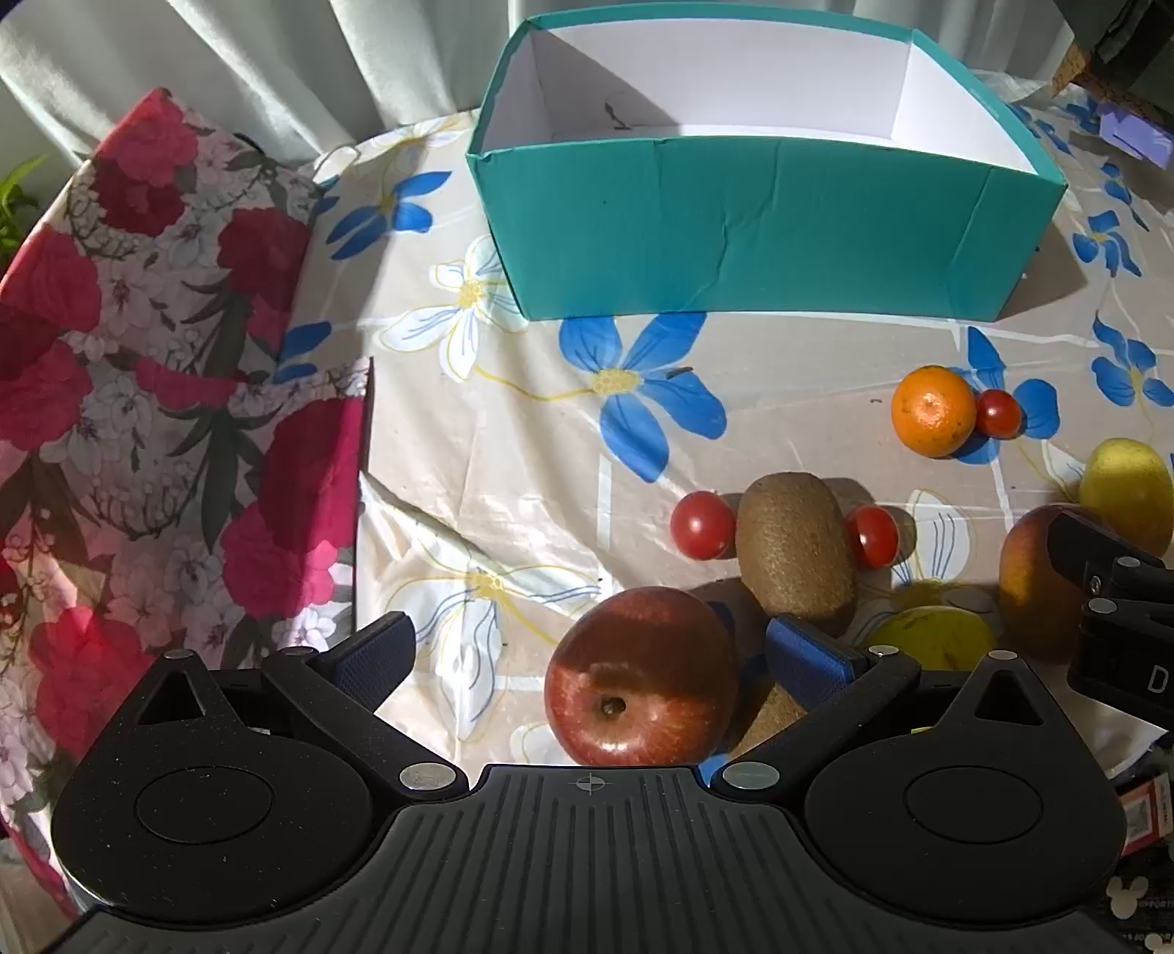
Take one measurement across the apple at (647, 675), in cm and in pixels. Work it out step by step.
Physical span ≈ 6.3 cm
Endpoints: (545, 678), (738, 674)
Span in the image = √((738 − 545)² + (678 − 674)²) = 193 px
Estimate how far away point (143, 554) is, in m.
0.219
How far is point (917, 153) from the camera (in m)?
0.164
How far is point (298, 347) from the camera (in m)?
0.314
